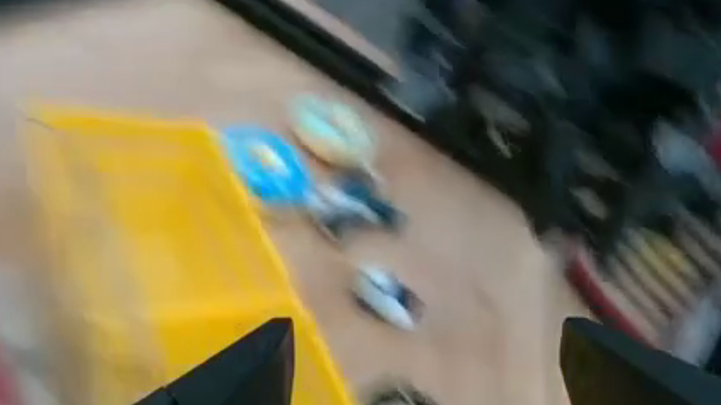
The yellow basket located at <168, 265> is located 28.3 cm from the end effector's fingertips.
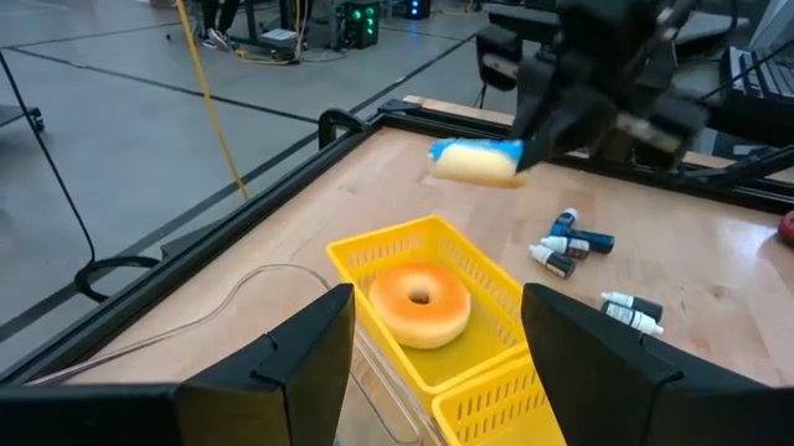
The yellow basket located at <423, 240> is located 25.3 cm from the end effector's fingertips.
